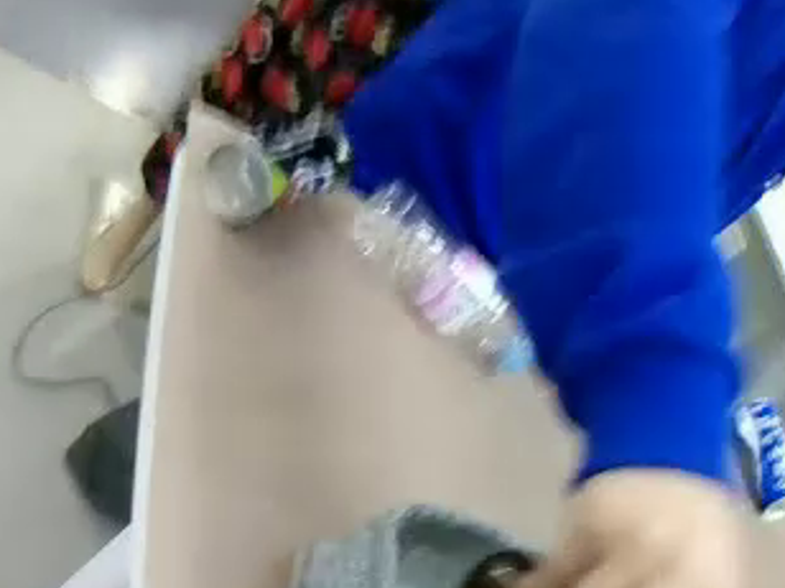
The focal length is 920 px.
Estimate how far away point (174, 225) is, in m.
0.53
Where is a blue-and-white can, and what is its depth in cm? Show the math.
Position in the image: (763, 441)
Edge pixels: (751, 399), (782, 515)
Size in the image = sqrt((782 - 751)**2 + (515 - 399)**2) = 120 px
True size ~ 14.1 cm
Depth = focal length * true size / size in the image = 920 * 14.1 / 120 = 108.1 cm
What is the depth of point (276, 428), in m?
0.52
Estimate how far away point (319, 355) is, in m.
0.57
